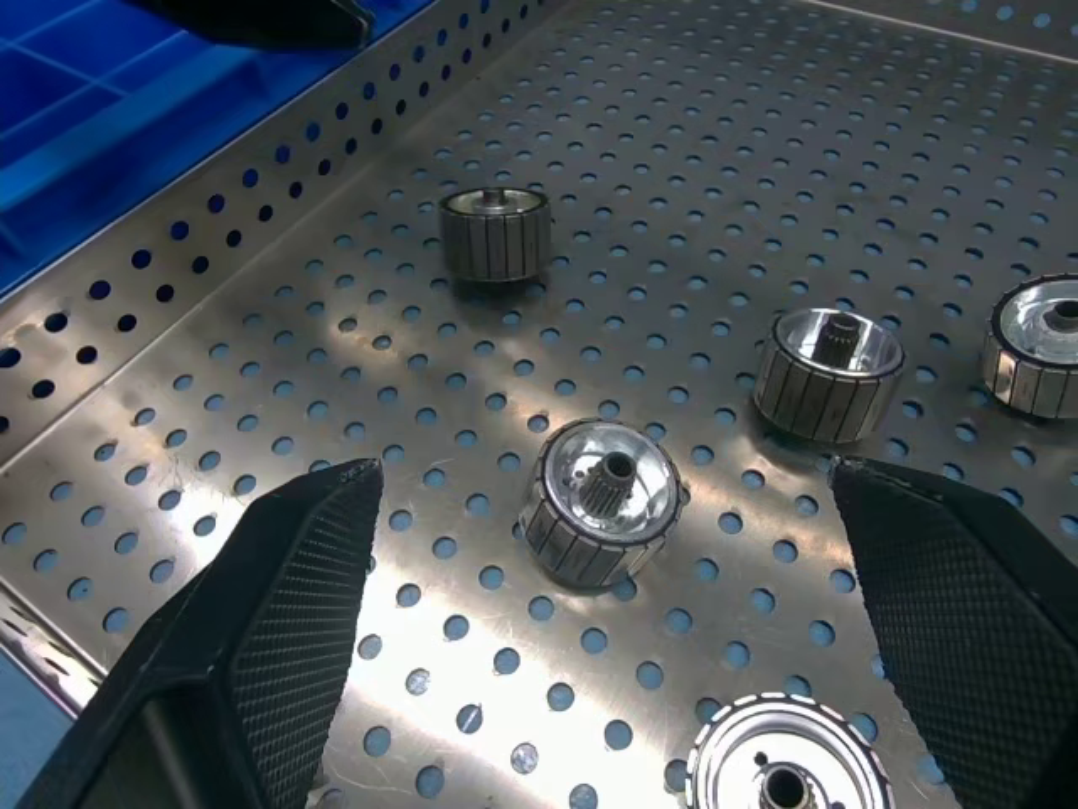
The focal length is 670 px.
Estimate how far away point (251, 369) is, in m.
0.228
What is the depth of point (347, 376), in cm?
22.7
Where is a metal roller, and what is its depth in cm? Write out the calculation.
Pixel: (832, 363)
Endpoints: (763, 353), (891, 396)
Apparent size = sqrt((891 - 763)**2 + (396 - 353)**2) = 135 px
True size ~ 3.7 cm
Depth = focal length * true size / apparent size = 670 * 3.7 / 135 = 18.4 cm
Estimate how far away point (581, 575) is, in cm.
17.6
